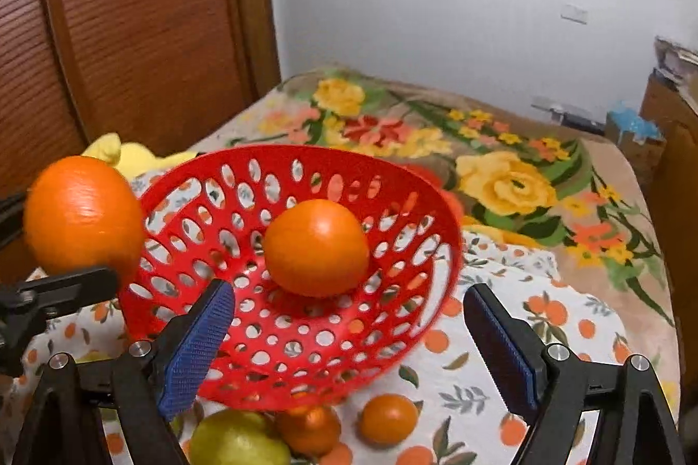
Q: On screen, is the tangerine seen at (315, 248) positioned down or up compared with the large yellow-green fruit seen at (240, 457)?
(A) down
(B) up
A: (B)
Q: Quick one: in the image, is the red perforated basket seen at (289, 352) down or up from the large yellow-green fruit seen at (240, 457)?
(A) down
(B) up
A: (B)
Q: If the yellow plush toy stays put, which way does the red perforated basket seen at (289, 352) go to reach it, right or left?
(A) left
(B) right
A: (A)
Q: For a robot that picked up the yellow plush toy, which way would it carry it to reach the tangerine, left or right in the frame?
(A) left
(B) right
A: (B)
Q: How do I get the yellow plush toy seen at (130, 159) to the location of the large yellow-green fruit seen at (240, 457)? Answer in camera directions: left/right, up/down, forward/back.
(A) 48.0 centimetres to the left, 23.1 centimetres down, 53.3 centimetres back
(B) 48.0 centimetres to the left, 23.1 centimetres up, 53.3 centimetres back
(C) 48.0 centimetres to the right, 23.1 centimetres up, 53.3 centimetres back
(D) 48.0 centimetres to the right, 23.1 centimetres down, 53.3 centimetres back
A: (D)
